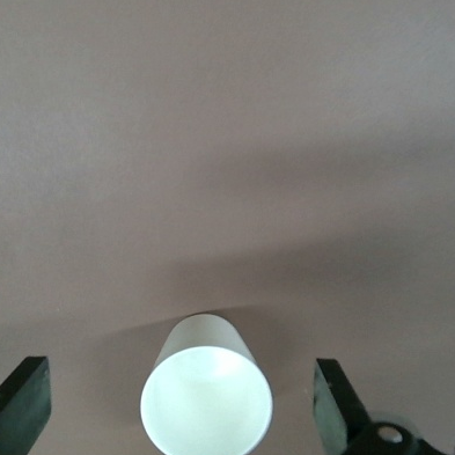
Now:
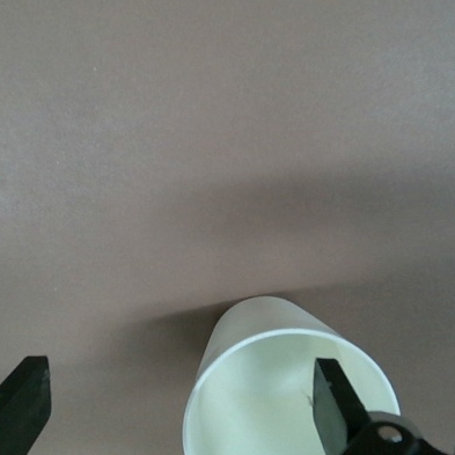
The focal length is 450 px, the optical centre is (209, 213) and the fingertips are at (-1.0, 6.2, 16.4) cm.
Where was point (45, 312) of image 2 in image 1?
[49, 325]
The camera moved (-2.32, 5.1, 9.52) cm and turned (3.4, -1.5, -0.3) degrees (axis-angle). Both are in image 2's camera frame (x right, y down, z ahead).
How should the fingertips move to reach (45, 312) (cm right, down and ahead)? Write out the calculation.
In image 1: (49, 325)
Lens distortion: small
Without the rotation = (49, 325) rotated by (-3.4, 1.5, 0.3) degrees = (59, 352)
Disparity in y = 352 - 312 = 40 px
Pixels from centre = 352 - 213 = 139 px
Depth = (focal length * move down - pixels from centre * move ahead) / disparity = (450 * 5.1 - 139 * 9.52) / 40 = (2295 - 1323.28) / 40 = 971.72 / 40 = 24.3 cm
Right of the camera = (x - centre x) * depth / focal length = (45 - 209) * 24.3 / 450 = -8.9 cm
Down from the camera = (y - centre y) * depth / focal length = (312 - 213) * 24.3 / 450 = 5.3 cm
Offset = (right, down, depth) - fingertips = (-8.9, 5.3, 24.3) - (-1.0, 6.2, 16.4) = (-7.9, -0.9, 7.9) cm
If I closed now, would that point be between the fingertips? no
